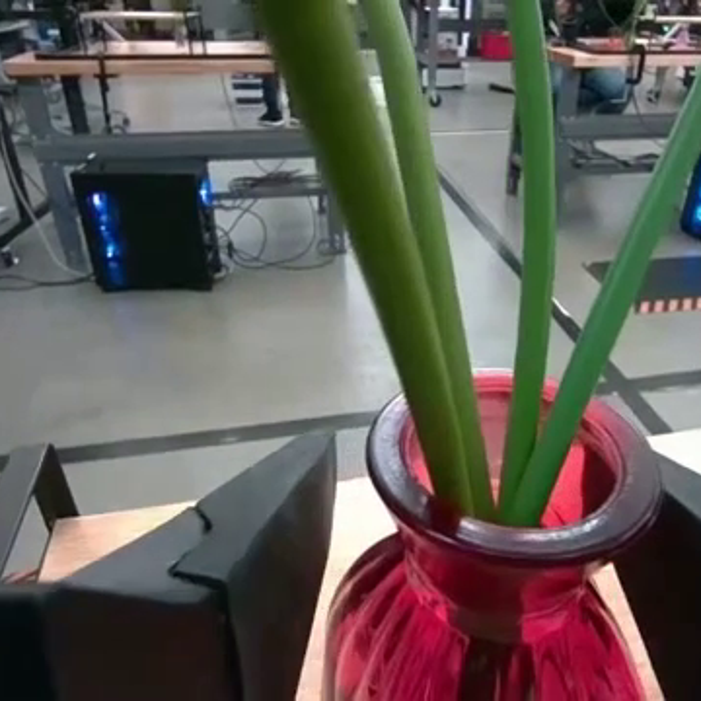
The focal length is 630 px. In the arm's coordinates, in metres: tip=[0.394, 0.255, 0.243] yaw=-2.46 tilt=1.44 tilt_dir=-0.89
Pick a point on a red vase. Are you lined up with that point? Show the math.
Red vase: pixel (501, 567)
Going straight down, the gripper lands at: (477, 465)
Error right in the picture ≈ -0.002 m
Error up in the picture ≈ -0.037 m
Picture right, in the arm's axes = (cos(yaw), sin(yaw)) = (cos(-2.46), sin(-2.46)) = (-0.777, -0.630)
Picture up, in the arm's axes = (-sin(yaw), cos(yaw)) = (0.630, -0.777)
Move = error right × picture right + error up × picture up = -0.002 × (-0.777, -0.630) + (-0.037) × (0.630, -0.777) = (-0.022, 0.030) m
New position = tip + move = (0.394, 0.255) + (-0.022, 0.030) = (0.372, 0.285) m
Length of the move = √((-0.022)² + 0.030²) = 0.037 m
Lined up (within 0.02 m)? 0.037 ≥ 0.02, so no
